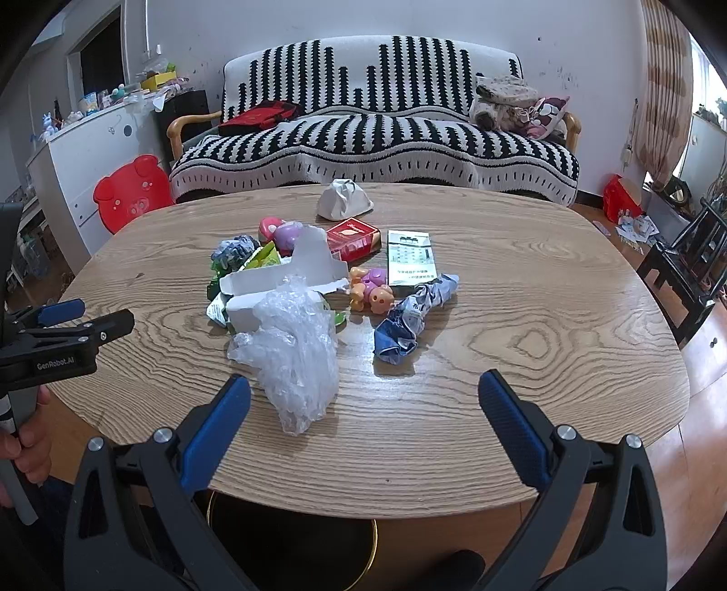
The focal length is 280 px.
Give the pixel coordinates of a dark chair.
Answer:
(686,273)

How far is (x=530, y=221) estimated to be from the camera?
0.426 m

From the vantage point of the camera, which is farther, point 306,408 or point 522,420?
point 306,408

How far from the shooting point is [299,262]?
0.242m

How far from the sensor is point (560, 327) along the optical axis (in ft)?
0.855

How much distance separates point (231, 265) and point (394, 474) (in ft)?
0.915

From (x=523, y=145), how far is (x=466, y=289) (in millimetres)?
828

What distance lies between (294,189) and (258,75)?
45.07 inches

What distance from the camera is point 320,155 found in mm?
826

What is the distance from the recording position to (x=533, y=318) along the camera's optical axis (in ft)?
0.894

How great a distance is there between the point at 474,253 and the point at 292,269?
0.243 metres

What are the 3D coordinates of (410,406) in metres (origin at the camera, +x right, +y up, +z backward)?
(0.037, -0.089, -0.214)

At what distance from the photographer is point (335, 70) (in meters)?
1.024

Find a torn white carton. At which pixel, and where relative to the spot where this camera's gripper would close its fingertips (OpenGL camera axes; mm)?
[282,282], offset (-76, 51, -116)

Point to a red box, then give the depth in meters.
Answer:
[352,239], 0.339 meters

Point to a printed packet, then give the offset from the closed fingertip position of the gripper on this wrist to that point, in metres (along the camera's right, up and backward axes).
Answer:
(411, 257), offset (0.055, 0.085, -0.198)

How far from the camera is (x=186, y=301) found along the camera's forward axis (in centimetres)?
30.9

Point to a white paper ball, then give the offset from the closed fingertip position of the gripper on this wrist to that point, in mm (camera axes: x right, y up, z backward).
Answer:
[343, 200], offset (-33, 183, -274)

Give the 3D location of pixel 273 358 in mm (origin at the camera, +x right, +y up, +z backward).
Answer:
(-63, -42, -181)

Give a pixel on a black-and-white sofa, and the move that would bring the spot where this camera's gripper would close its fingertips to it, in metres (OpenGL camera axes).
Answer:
[373,132], offset (0.027, 0.588, -0.683)

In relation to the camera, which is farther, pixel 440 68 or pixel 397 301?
pixel 440 68

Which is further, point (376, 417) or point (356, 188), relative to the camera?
point (356, 188)

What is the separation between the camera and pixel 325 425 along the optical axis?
0.672 feet
